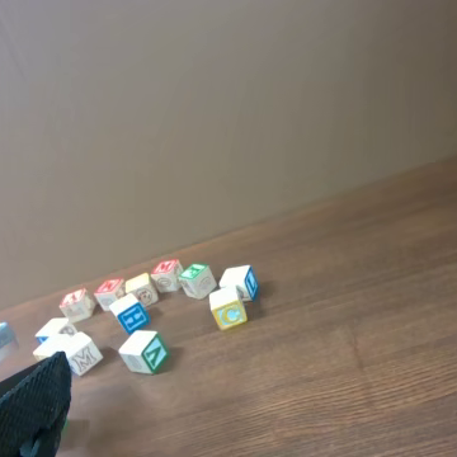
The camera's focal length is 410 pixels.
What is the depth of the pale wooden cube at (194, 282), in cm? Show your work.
True size ≈ 3.8 cm
Opposite edges: (184, 288), (212, 273)
Size in the image = sqrt((212 - 184)^2 + (288 - 273)^2) = 32 px
Distance from the camera = focal length * true size / size in the image = 410 * 3.8 / 32 = 48.7 cm
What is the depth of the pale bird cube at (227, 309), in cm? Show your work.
True size ≈ 3.8 cm
Opposite edges: (221, 290), (233, 325)
Size in the image = sqrt((233 - 221)^2 + (325 - 290)^2) = 37 px
Distance from the camera = focal length * true size / size in the image = 410 * 3.8 / 37 = 42.1 cm
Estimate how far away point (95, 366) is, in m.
0.443
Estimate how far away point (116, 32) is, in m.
0.514
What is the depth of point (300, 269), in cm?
48.1
